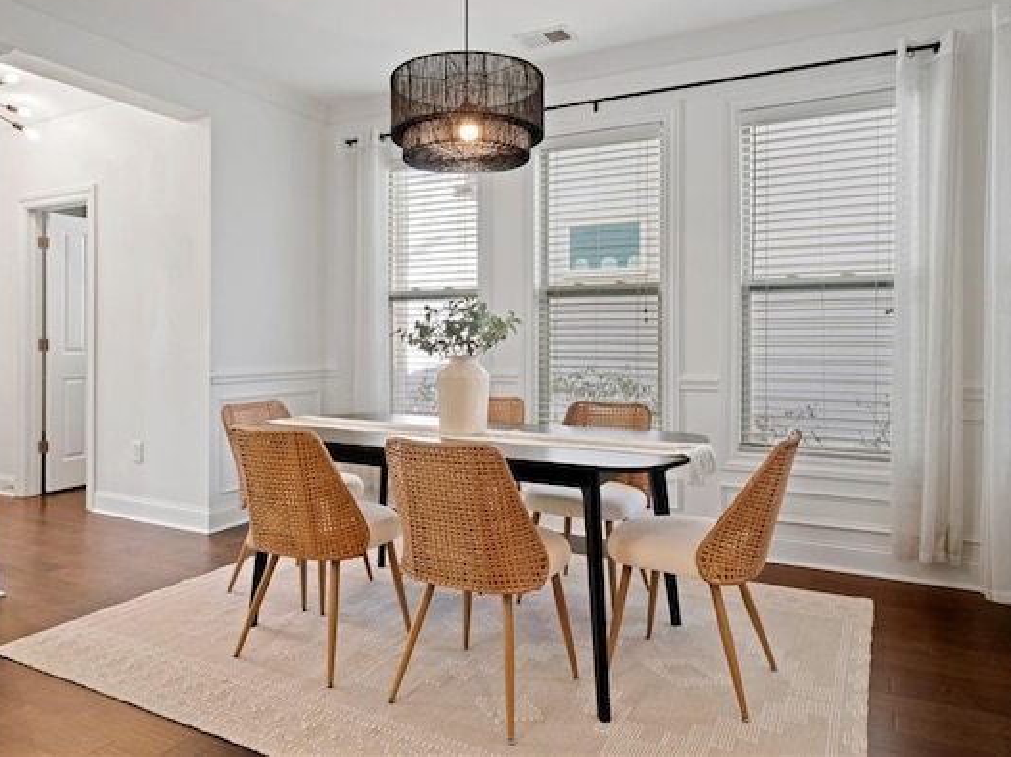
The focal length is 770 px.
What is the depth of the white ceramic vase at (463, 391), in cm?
323.4
